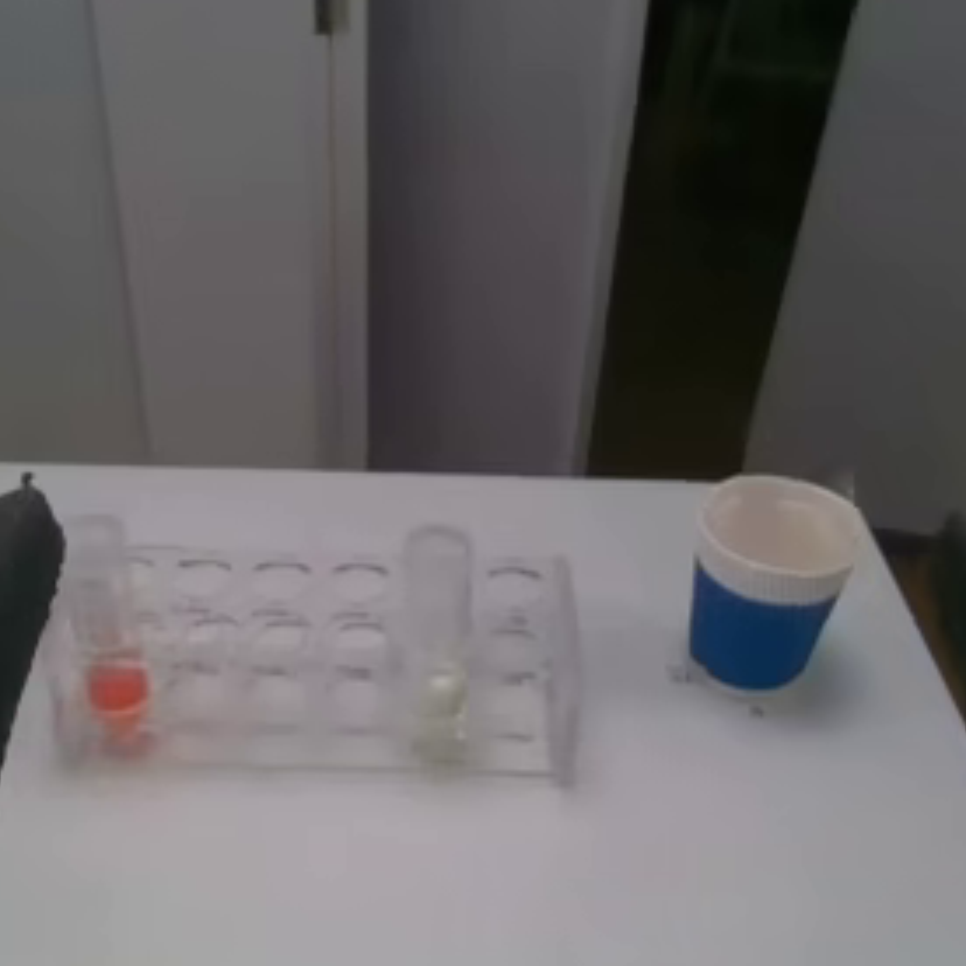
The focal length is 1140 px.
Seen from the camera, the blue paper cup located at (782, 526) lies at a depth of 54 cm.
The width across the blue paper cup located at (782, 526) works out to 6 cm.
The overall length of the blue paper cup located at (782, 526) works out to 10 cm.
